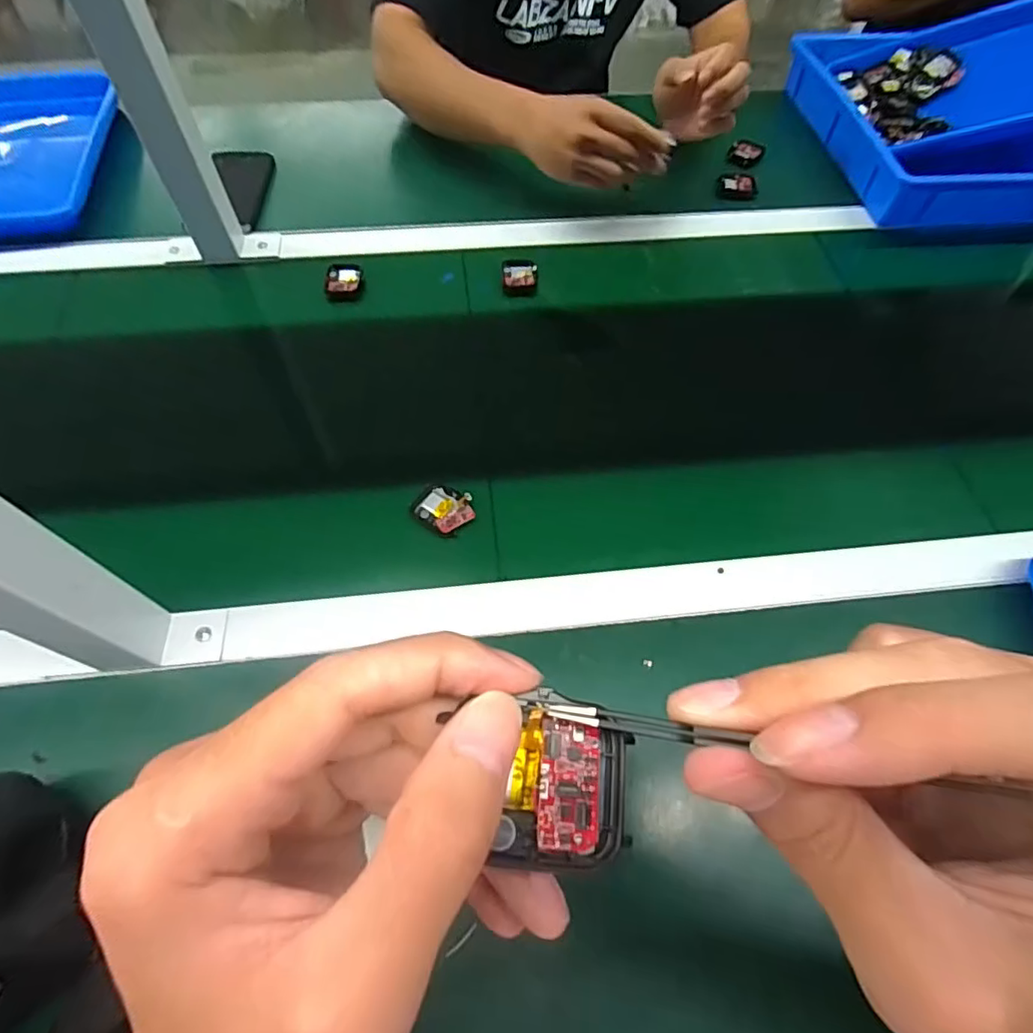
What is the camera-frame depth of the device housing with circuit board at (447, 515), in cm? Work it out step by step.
Edges: (411, 512), (475, 512)
True size parallel to the image plane ≈ 5.2 cm
Apparent size = 475 − 411 = 64 px
Focal length ≈ 570 px
Distance = focal length × true size / apparent size = 570 × 5.2 / 64 = 46.3 cm
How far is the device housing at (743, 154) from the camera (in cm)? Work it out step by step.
Edges: (726, 154), (765, 154)
True size parallel to the image plane ≈ 5.0 cm
Apparent size = 765 − 726 = 39 px
Distance = focal length × true size / apparent size = 570 × 5.0 / 39 = 73.1 cm
